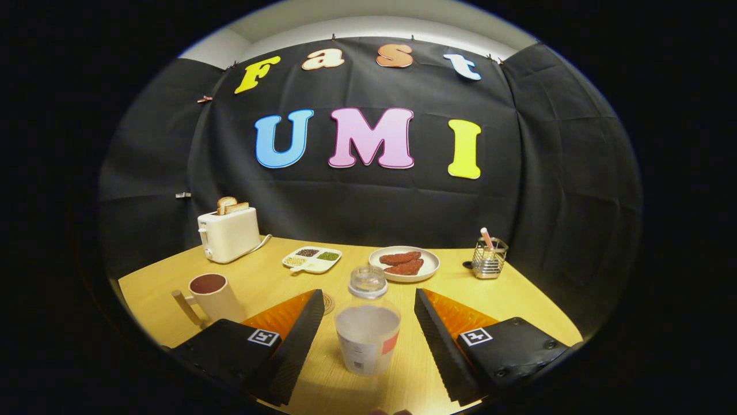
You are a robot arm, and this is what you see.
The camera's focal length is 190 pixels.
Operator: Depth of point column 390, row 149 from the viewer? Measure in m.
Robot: 0.698 meters.
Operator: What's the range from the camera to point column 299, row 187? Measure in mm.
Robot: 737 millimeters.
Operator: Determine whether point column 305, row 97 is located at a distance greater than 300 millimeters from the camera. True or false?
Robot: True.
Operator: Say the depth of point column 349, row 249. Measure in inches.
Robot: 23.9 inches.
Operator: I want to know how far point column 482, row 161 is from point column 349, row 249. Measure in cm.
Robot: 68.3 centimeters.
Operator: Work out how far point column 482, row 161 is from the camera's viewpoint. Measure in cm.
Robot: 68.9 centimeters.
